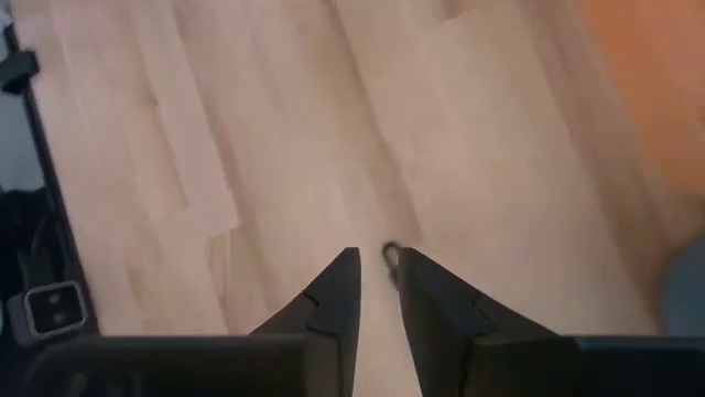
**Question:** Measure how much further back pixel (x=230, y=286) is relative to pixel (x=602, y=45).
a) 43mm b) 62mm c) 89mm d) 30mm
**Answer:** c

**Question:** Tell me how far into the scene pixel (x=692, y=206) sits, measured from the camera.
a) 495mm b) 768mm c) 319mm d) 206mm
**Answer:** d

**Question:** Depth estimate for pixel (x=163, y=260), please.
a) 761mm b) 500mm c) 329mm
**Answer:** c

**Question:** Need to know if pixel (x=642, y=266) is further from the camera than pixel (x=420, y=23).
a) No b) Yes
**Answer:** a

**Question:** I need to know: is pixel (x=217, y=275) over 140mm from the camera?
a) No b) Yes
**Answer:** b

